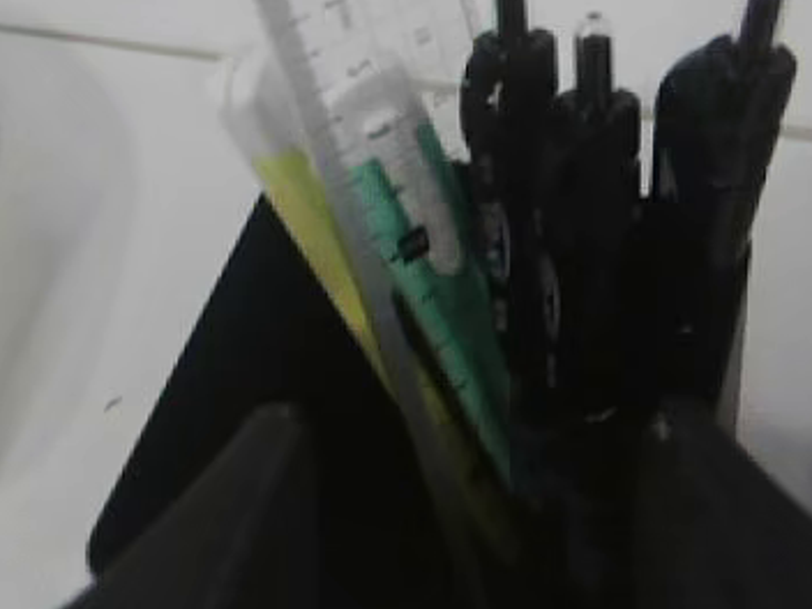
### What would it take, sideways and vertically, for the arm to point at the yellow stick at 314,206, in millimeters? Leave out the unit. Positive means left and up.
(21, 4)

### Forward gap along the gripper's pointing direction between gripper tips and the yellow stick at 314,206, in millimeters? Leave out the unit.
49

